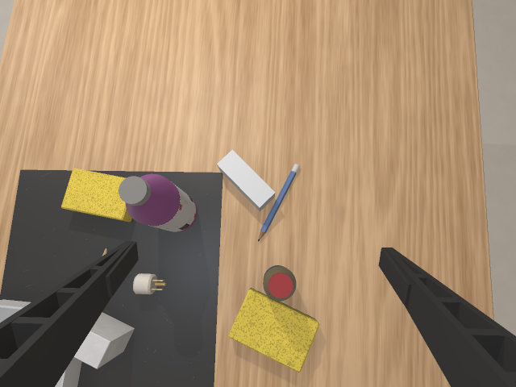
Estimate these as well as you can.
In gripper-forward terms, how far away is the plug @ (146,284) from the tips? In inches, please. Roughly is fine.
11 inches or so.
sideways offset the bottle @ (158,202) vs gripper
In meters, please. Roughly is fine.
Maybe 0.12 meters to the left.
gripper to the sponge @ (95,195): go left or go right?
Left, I think.
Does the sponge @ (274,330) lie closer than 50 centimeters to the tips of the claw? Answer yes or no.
yes
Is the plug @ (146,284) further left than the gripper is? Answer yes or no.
yes
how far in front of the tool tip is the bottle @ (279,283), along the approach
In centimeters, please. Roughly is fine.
Close to 23 centimeters.
